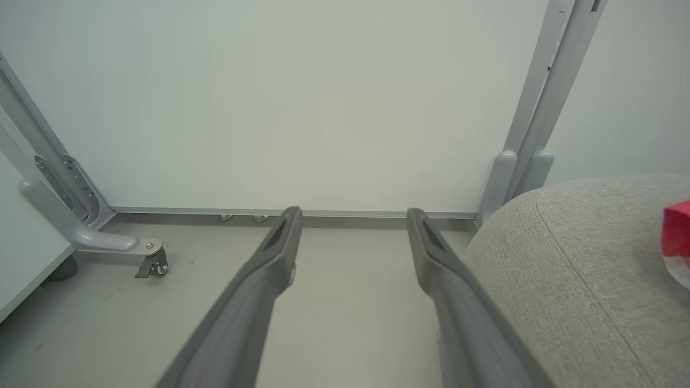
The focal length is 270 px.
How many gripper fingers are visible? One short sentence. There are two gripper fingers.
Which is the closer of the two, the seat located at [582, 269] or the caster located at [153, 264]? The seat.
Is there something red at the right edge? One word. Yes
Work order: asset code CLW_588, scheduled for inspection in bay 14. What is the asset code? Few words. CLW_588
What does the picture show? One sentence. Two grey gripper fingers reach over a pale floor toward white panels in metal frames, with a rounded grey fabric seat on the right.
